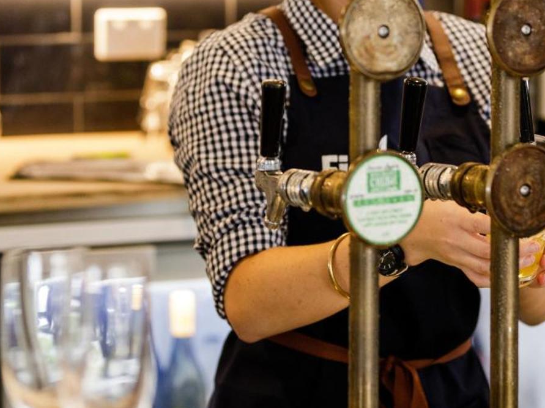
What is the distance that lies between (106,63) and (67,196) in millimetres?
826

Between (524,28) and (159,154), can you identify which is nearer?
(524,28)

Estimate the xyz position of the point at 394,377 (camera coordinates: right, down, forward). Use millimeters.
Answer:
(144, 205, 1929)

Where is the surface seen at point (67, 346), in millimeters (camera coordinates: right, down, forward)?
(-126, 87, 1007)

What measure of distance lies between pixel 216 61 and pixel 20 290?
0.95m

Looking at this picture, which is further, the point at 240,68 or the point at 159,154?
the point at 159,154

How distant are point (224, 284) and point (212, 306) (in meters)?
1.48

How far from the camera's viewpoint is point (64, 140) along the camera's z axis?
377 cm

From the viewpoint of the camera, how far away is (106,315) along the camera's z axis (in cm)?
102

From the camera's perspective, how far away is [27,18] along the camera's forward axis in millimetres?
3726

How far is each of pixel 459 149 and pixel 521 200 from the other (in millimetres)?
837

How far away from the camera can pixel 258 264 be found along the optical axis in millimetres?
1780

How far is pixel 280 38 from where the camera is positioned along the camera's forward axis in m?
2.00

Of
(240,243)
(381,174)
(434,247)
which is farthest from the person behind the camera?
(240,243)

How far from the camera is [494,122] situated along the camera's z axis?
1.26m

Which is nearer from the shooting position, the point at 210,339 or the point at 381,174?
the point at 381,174

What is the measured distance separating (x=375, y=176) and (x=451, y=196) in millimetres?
101

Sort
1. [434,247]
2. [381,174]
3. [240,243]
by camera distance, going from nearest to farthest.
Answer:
1. [381,174]
2. [434,247]
3. [240,243]

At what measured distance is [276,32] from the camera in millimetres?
2003

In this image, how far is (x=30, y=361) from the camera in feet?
3.34

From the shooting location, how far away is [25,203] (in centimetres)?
302

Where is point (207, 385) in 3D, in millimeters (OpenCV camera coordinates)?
(-133, 373, 3361)

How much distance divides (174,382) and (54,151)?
612 mm
